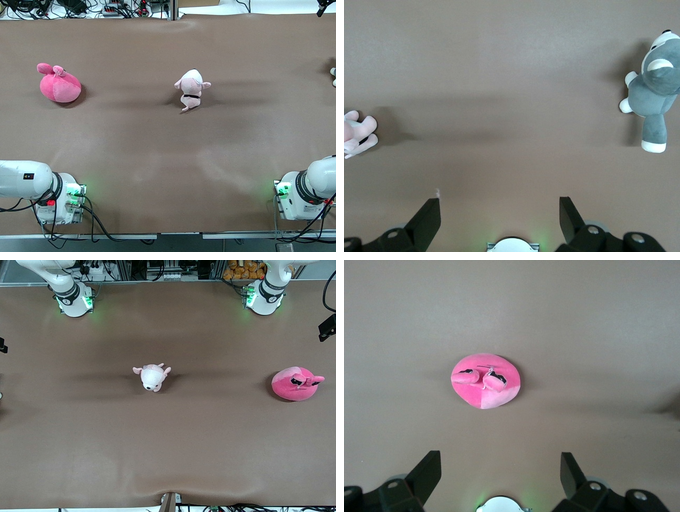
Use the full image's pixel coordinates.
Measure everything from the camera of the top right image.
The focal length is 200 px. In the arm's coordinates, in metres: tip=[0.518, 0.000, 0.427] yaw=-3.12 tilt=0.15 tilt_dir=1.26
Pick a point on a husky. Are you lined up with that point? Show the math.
Husky: pixel (653, 84)
Spot straight below the gripper: (515, 108)
Offset right in the picture ≈ 0.301 m
Offset up in the picture ≈ 0.073 m
Picture right, in the arm's axes = (cos(yaw), sin(yaw)) = (cos(-3.12), sin(-3.12)) = (-1.000, -0.022)
Picture up, in the arm's axes = (-sin(yaw), cos(yaw)) = (0.022, -1.000)
Move = offset right * picture right + offset up * picture up = 0.301 * (-1.000, -0.022) + 0.073 * (0.022, -1.000) = (-0.299, -0.080) m
Target = tip + move = (0.518, 0.000) + (-0.299, -0.080) = (0.219, -0.080) m
Distance to move = sqrt((-0.299)^2 + (-0.080)^2) = 0.310 m
Lined up (within 0.02 m)? 0.310 >= 0.02, so no
